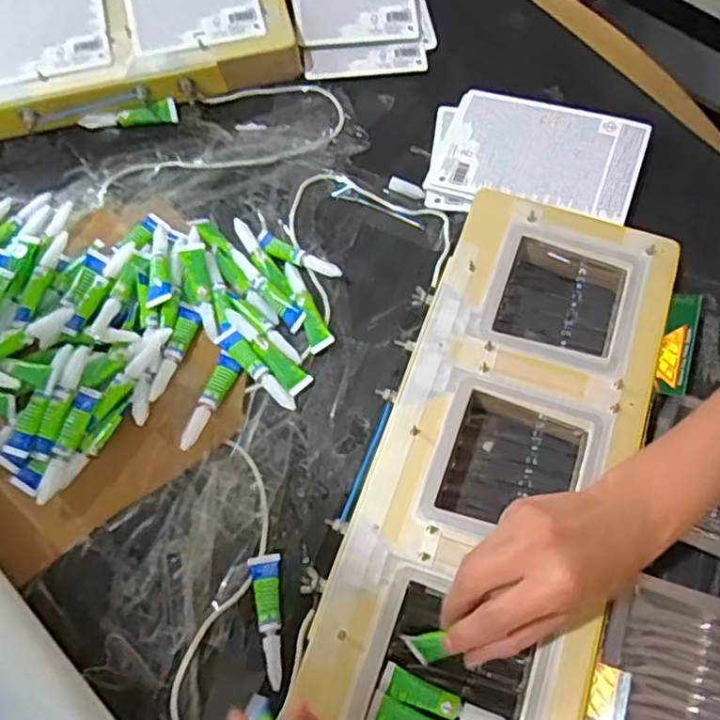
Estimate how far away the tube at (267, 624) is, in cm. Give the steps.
Edges: (268, 554), (271, 692)
Actual span ~ 9.0 cm
Span in pixels = sqrt((271 - 268)**2 + (692 - 554)**2) = 138 px
Focal length ~ 660 px
Depth = focal length * actual span / span in pixels = 660 * 9.0 / 138 = 43.0 cm
